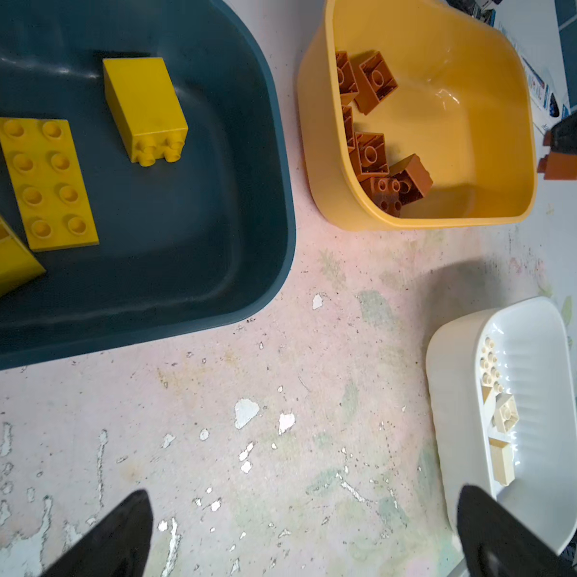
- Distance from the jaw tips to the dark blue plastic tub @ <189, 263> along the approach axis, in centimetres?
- 14.7 centimetres along the approach axis.
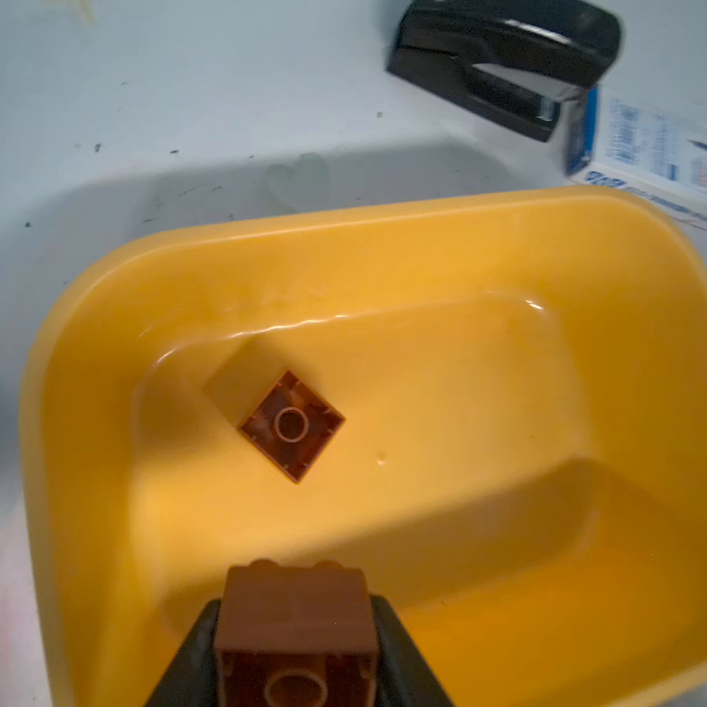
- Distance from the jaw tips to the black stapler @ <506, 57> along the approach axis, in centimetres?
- 17.6 centimetres along the approach axis.
